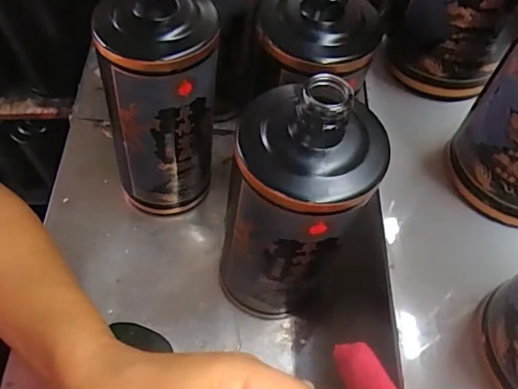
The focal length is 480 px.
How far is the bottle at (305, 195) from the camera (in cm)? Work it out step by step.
Edges: (350, 86), (222, 289)
True span ~ 15.1 cm
Span in the image = sqrt((350 - 222)**2 + (289 - 86)**2) = 240 px
Depth = focal length * true span / span in the image = 480 * 15.1 / 240 = 30.2 cm
